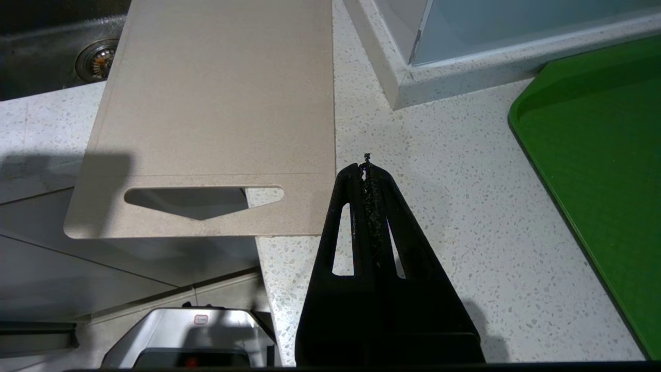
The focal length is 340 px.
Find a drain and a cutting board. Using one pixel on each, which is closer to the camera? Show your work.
Drain: pixel (95, 58), depth ≈ 65.2 cm
Cutting board: pixel (214, 117), depth ≈ 35.3 cm
Compare the depths: 35.3 < 65.2
Answer: cutting board
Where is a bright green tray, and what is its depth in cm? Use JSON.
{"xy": [586, 111], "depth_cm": 36.5}
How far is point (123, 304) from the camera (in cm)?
104.0
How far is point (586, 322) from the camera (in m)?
0.279
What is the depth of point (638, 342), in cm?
27.5
